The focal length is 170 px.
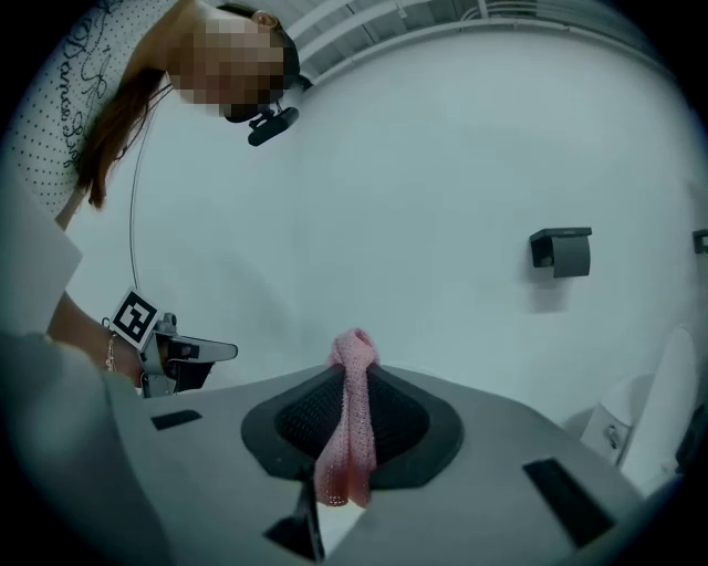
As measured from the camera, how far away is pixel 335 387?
8.9 cm

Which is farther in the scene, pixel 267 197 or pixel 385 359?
pixel 267 197

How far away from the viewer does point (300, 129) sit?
919 millimetres

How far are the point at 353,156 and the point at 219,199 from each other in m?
0.644

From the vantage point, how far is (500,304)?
436mm

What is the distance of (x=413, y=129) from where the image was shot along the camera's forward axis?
0.550m

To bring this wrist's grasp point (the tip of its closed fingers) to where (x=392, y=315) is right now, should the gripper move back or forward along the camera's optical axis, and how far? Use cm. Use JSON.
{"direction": "forward", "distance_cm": 53.6}

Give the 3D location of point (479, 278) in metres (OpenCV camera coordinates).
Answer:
(0.409, -0.014, 0.474)

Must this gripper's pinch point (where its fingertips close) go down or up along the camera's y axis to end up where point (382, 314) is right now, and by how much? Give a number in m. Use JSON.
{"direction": "down", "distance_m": 0.077}

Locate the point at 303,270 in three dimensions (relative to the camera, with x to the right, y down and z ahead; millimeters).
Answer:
(-274, -65, 894)

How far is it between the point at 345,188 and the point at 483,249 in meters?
0.634

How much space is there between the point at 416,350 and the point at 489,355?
26.2 centimetres

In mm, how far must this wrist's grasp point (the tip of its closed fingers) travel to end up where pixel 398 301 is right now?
550

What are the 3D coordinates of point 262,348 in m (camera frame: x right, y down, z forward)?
(-0.434, 0.318, 0.714)

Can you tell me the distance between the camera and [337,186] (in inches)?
29.90

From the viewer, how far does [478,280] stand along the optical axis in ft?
1.560

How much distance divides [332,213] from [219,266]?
555 millimetres

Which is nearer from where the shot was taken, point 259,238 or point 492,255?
point 492,255

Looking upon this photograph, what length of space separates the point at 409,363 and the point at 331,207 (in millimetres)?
783

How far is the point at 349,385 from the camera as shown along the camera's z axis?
97 mm

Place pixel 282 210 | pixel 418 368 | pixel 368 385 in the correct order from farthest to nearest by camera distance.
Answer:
pixel 282 210, pixel 418 368, pixel 368 385

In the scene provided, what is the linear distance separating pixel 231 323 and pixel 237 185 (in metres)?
0.626

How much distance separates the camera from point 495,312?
0.446m

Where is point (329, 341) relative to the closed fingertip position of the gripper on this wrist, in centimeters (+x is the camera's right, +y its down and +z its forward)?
(-11.9, 24.6, 71.3)

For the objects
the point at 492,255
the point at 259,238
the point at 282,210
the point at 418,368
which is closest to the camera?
the point at 492,255

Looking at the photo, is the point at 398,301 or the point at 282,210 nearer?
the point at 398,301

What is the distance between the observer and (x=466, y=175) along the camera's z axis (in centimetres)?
47.0
